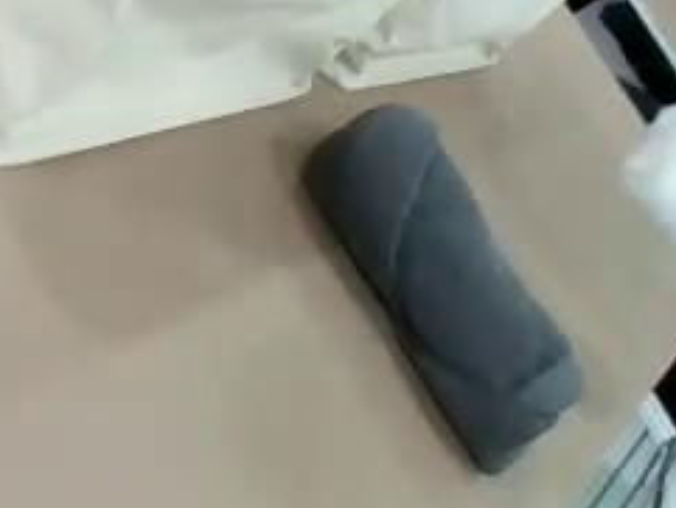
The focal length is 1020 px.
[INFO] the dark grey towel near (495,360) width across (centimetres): 7
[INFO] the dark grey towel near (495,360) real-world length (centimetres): 21
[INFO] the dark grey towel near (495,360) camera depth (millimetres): 563
